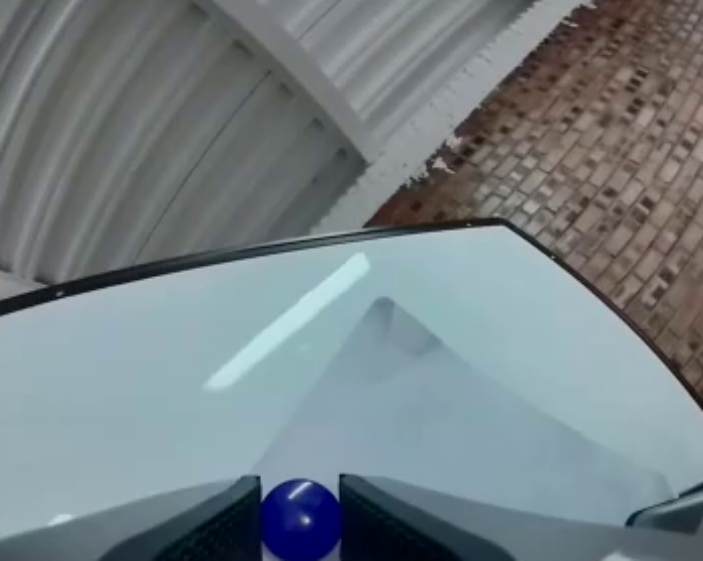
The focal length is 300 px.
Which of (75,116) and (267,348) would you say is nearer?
(267,348)

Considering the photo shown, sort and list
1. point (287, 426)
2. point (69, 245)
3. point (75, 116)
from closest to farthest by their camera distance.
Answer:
point (287, 426), point (75, 116), point (69, 245)

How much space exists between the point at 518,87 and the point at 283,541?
1650mm

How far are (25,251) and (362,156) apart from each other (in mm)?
1873

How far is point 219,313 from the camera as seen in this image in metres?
0.199

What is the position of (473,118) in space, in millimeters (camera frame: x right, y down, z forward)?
(558, -734, 1311)

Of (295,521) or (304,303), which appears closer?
(295,521)

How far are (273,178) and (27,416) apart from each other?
1.664m

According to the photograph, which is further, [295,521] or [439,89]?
[439,89]

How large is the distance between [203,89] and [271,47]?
357 millimetres

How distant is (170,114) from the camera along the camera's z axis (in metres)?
1.147

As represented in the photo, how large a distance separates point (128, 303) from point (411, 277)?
0.236 meters

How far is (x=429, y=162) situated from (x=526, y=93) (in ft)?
1.699

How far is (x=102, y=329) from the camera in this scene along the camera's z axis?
0.165 metres

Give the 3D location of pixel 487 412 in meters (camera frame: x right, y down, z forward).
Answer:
(0.092, 0.084, 0.185)

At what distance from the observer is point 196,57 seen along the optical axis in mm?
1064

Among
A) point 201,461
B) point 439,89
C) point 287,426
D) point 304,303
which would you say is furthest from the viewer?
point 439,89

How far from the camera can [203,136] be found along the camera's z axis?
1288 mm

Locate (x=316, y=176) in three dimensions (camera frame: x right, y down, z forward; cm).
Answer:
(-19.4, -61.0, 175.5)

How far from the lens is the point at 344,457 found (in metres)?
0.142

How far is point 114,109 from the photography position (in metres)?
0.996

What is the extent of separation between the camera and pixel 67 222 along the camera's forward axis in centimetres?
112.2

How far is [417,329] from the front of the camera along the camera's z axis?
0.751 feet
